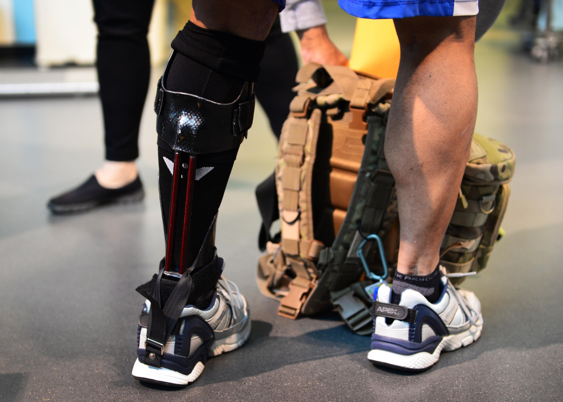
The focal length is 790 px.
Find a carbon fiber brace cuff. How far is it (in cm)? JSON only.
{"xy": [201, 120], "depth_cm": 94.1}
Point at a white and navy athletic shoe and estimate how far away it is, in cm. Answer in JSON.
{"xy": [193, 338], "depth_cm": 100.9}
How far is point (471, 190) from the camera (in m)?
1.105
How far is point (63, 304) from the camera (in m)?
1.202
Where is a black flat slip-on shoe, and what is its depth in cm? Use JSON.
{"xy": [95, 196], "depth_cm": 163.3}
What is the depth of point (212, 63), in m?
0.941
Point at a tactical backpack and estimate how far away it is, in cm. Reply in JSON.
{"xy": [357, 200], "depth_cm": 111.1}
